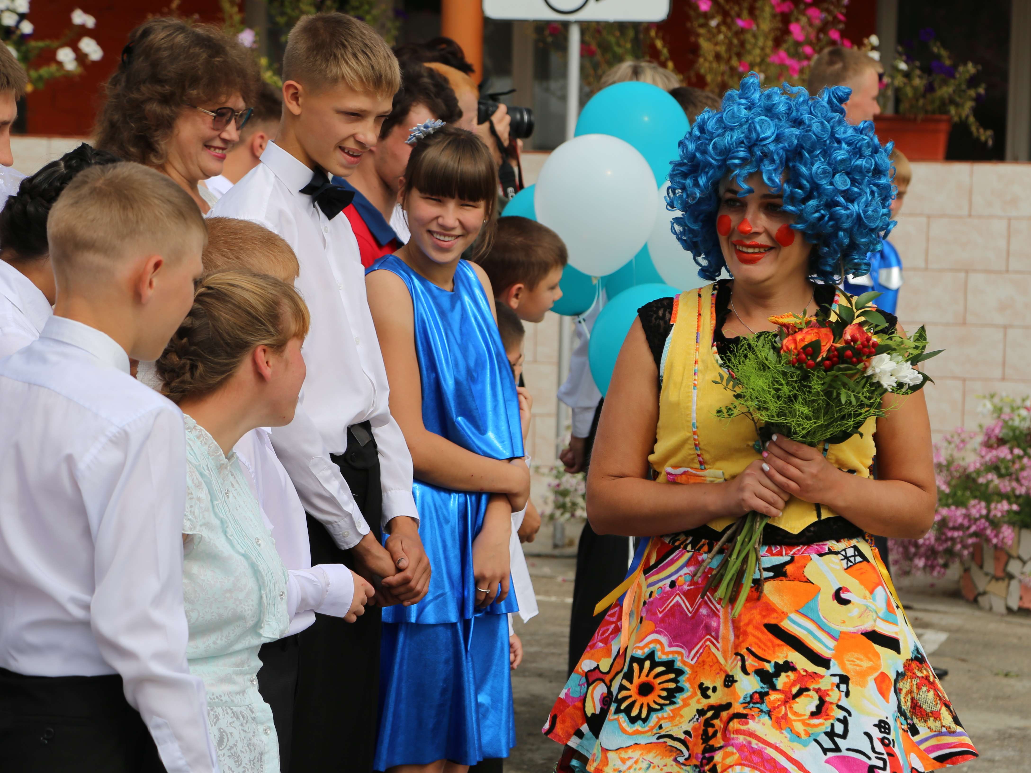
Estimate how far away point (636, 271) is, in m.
9.133
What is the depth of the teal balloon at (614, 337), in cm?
808.6
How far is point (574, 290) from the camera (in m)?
9.156
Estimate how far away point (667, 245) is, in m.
8.633
